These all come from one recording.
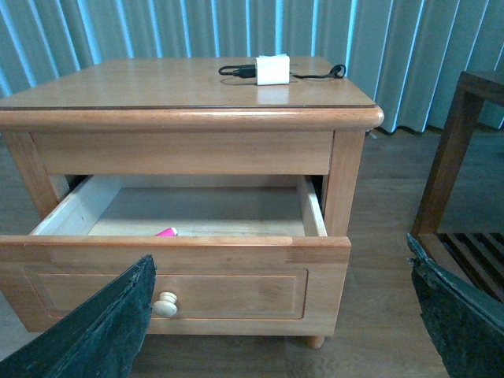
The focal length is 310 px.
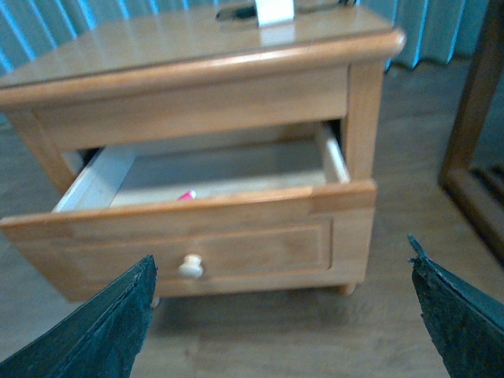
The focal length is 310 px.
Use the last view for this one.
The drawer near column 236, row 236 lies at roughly 31.8 cm from the camera.
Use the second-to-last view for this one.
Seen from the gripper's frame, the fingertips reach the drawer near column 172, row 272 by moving 9.1 cm to the left, 16.3 cm down and 16.2 cm forward.
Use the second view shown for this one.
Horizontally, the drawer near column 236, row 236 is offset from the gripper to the left.
